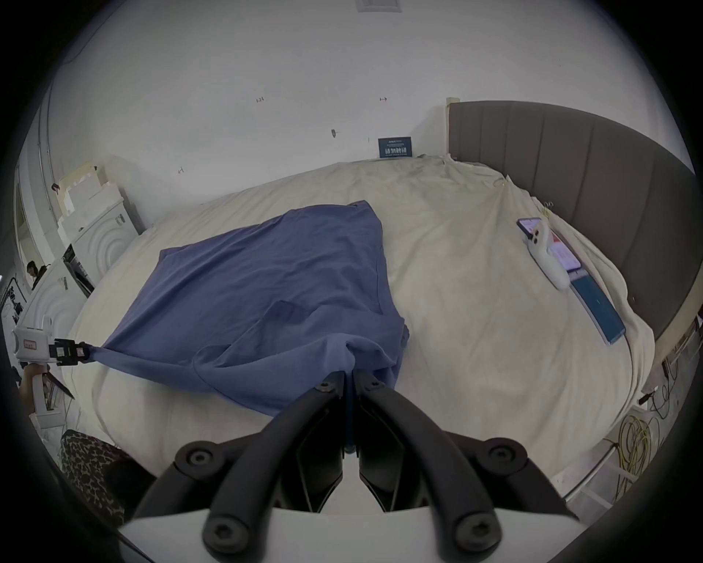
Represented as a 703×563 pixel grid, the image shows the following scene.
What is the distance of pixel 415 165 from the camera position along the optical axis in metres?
0.742

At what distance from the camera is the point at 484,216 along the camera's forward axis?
373mm

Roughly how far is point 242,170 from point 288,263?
1028 mm

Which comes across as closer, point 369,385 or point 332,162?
point 369,385

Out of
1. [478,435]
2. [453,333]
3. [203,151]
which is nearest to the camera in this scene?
[478,435]

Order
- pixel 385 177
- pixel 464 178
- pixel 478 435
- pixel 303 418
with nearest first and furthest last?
pixel 303 418, pixel 478 435, pixel 464 178, pixel 385 177

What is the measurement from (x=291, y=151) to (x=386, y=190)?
71.9cm

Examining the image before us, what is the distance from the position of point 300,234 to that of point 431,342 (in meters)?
0.296

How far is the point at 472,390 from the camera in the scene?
0.559ft

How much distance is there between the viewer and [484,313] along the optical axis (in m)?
0.229

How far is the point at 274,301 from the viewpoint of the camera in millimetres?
268

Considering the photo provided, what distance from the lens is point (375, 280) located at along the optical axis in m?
0.278

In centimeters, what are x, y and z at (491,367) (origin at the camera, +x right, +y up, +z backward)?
(15.1, -9.2, -18.1)

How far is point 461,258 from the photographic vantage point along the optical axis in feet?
0.988

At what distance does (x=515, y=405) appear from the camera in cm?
14.4

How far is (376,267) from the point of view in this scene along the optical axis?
0.297 meters

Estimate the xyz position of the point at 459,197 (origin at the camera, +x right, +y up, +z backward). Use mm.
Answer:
(271, 214, -453)

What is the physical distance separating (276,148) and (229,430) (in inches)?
46.55

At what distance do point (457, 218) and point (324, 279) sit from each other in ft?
0.978

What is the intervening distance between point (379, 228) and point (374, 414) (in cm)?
33.5

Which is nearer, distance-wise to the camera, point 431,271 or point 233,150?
point 431,271

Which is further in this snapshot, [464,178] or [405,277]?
[464,178]

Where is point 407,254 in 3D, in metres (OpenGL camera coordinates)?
(0.090, 0.044, -0.327)
